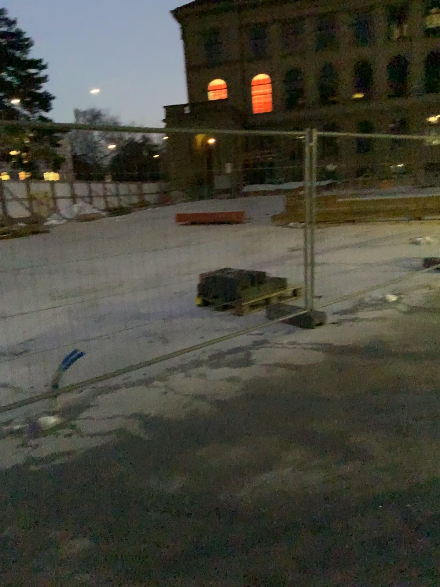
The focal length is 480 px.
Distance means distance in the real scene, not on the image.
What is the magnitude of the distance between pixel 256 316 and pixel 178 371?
102 centimetres

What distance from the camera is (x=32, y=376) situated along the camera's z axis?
3.95 m

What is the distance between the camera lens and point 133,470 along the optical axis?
8.69 feet

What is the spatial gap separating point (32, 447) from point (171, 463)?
889 millimetres

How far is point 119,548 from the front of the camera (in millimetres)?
2082

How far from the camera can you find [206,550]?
205cm

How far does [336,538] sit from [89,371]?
2.47 meters

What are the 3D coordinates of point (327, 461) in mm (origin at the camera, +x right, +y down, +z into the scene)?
(591, 945, 2637)

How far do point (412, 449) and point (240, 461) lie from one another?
3.17ft

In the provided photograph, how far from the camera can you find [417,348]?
166 inches

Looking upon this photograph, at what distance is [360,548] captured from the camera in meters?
2.02

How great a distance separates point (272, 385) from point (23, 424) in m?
1.76

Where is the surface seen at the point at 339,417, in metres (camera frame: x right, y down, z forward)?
(0.77, 0.84, 3.11)

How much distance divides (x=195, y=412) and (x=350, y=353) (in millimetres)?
1639

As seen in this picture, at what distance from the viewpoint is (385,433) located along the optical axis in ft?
9.49

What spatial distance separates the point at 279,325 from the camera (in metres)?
4.75

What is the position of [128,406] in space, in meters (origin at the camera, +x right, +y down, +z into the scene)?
(-0.63, 0.83, 3.39)

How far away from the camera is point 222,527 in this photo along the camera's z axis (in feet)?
7.13
